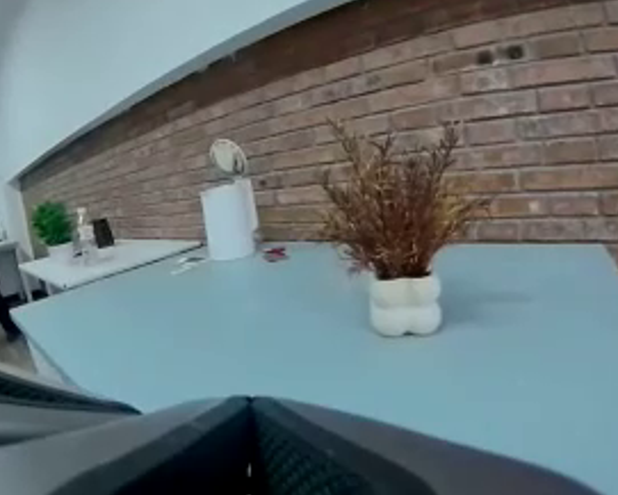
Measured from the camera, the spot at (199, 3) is 36.9 in away.
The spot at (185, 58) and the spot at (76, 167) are 59.2 in apart.
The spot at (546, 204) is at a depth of 28.7 in.
